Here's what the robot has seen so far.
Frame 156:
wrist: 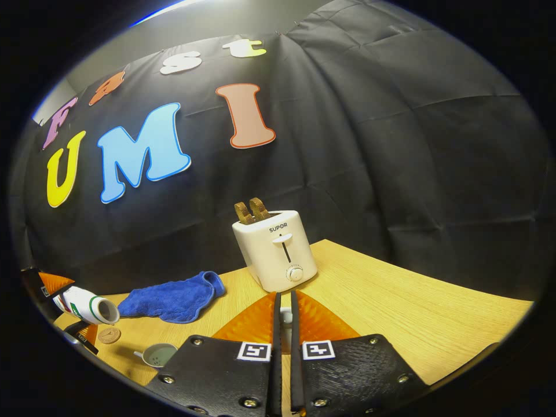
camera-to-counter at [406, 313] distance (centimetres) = 14.9
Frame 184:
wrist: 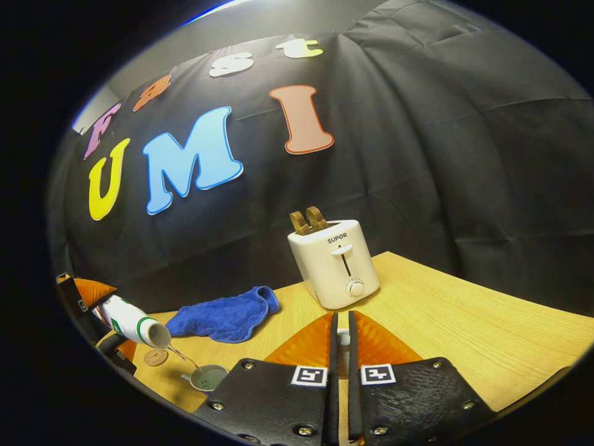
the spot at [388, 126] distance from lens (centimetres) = 49.3
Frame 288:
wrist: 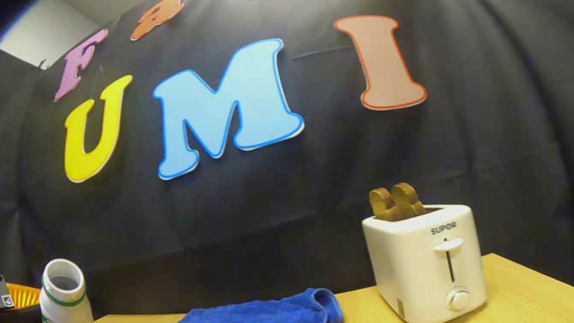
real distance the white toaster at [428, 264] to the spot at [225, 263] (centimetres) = 43.0
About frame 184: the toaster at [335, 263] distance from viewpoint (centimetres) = 30.6
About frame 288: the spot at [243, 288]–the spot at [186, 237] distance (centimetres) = 18.0
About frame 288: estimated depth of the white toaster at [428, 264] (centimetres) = 25.5
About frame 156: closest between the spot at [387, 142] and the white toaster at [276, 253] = white toaster at [276, 253]
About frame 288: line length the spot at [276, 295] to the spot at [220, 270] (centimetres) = 13.8
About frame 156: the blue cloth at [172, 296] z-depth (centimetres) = 34.4
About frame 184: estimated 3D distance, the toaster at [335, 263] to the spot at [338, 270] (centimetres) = 1.5
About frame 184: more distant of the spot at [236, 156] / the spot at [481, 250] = spot at [236, 156]
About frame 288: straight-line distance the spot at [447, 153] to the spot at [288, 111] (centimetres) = 36.4
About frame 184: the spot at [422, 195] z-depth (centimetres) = 44.7
